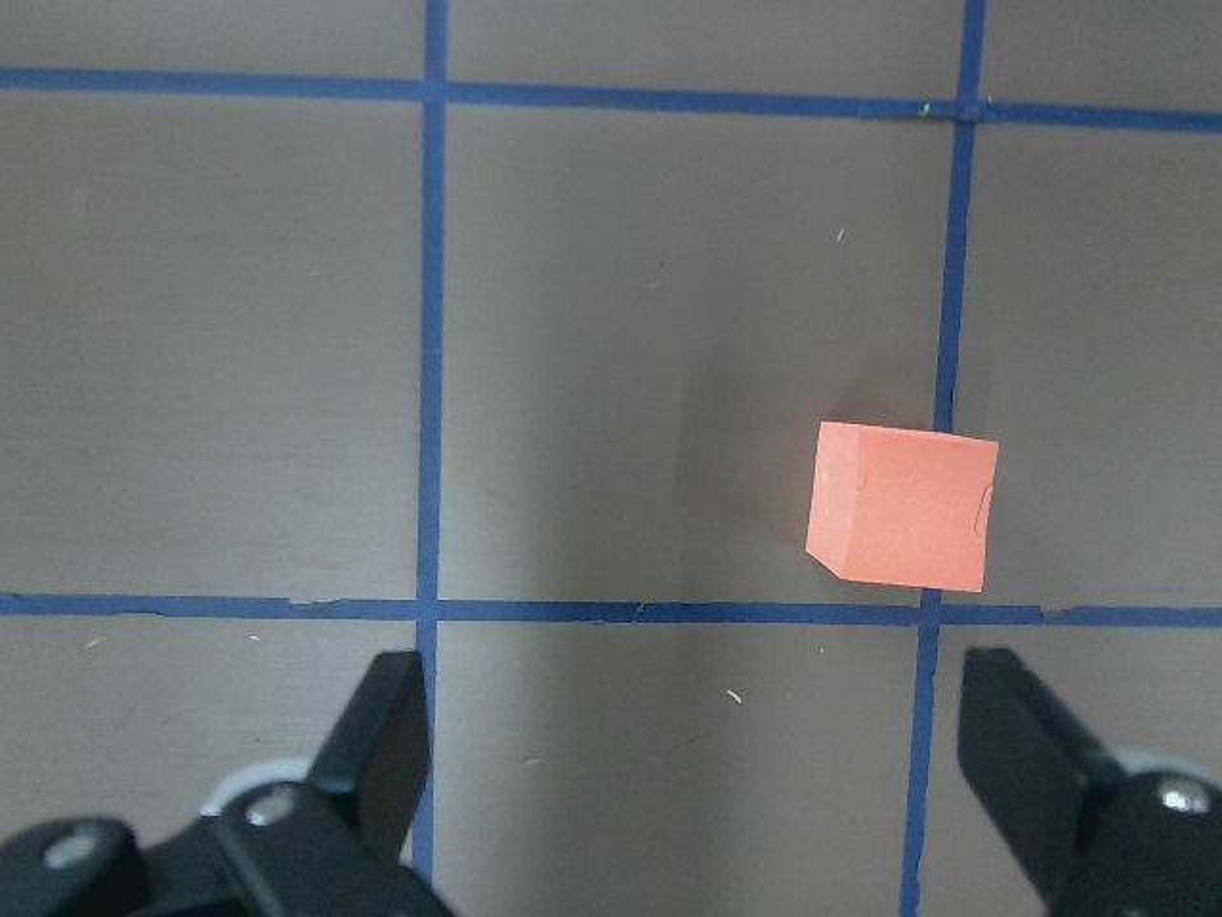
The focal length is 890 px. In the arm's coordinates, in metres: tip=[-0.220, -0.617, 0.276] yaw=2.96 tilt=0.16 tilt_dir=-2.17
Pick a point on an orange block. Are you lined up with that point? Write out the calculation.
Orange block: pixel (902, 497)
Spot straight below the gripper: (627, 498)
Offset right in the picture ≈ 0.117 m
Offset up in the picture ≈ 0.005 m
Picture right, in the arm's axes = (cos(yaw), sin(yaw)) = (cos(2.96), sin(2.96)) = (-0.984, 0.181)
Picture up, in the arm's axes = (-sin(yaw), cos(yaw)) = (-0.181, -0.984)
Move = offset right * picture right + offset up * picture up = 0.117 * (-0.984, 0.181) + 0.005 * (-0.181, -0.984) = (-0.116, 0.016) m
Goal = tip + move = (-0.220, -0.617) + (-0.116, 0.016) = (-0.336, -0.601) m
Distance to move = sqrt((-0.116)^2 + 0.016^2) = 0.117 m
Lined up (within 0.02 m)? 0.117 >= 0.02, so no
